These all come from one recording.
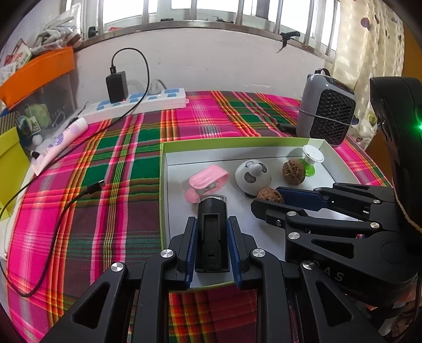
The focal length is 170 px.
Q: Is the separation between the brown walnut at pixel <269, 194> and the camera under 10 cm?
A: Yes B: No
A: B
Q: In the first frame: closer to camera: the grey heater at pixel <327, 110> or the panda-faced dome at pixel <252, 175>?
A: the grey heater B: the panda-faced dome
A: B
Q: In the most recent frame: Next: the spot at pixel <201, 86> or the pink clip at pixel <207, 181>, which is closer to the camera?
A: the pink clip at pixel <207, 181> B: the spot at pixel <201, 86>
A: A
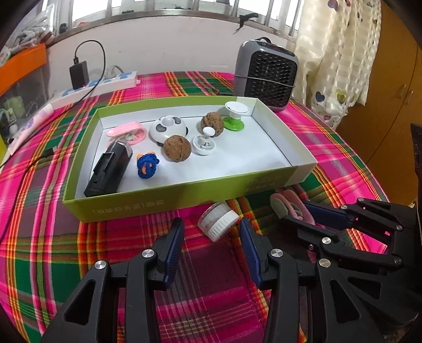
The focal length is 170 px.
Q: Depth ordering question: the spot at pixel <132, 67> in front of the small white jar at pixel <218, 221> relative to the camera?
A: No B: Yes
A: A
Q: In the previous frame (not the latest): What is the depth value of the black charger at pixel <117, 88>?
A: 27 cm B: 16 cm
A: A
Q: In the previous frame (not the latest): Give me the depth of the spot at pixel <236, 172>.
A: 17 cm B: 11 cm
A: A
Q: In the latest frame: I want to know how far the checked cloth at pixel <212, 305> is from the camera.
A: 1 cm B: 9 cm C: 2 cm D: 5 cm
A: B
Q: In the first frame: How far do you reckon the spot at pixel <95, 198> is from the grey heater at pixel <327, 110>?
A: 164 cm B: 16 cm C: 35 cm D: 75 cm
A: C
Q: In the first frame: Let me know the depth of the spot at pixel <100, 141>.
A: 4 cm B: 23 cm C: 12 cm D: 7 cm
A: B
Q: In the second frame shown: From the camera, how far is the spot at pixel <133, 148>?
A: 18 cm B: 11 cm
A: A
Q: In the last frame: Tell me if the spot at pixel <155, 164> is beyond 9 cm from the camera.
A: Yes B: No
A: A
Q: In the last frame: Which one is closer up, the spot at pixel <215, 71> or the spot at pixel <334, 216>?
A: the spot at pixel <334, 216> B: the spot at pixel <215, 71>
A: A
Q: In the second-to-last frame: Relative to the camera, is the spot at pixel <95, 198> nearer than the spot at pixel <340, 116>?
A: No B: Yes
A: B
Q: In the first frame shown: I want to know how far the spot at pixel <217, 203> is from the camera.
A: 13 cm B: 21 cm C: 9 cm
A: A
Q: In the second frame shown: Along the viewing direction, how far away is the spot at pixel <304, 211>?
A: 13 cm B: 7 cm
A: A
